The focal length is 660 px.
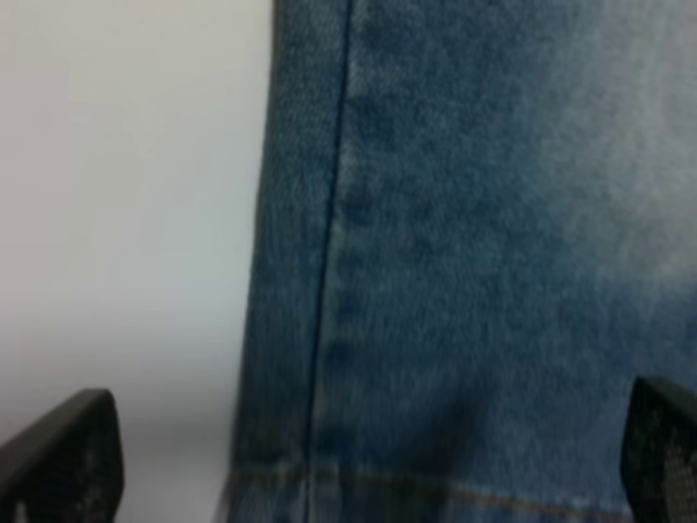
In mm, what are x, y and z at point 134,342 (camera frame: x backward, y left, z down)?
(-129, 42, 16)

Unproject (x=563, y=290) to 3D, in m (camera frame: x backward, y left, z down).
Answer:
(-0.153, -0.049, 0.007)

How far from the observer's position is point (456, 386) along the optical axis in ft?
0.49

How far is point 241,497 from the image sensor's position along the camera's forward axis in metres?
0.14

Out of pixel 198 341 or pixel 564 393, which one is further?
pixel 564 393

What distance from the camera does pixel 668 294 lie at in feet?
0.54

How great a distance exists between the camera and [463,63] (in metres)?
0.13

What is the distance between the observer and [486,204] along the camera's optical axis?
0.14m

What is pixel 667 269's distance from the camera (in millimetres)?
162

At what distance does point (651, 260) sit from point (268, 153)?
0.314ft

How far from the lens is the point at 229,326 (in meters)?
0.14

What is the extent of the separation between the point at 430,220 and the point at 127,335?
0.06m

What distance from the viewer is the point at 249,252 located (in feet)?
0.44

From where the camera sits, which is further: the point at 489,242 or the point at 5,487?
the point at 489,242

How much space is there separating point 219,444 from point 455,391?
5.3 centimetres

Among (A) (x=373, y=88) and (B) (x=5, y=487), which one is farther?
(A) (x=373, y=88)

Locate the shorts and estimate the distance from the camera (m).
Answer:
(467, 240), 0.142 m

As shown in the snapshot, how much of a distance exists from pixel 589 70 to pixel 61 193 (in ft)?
0.35
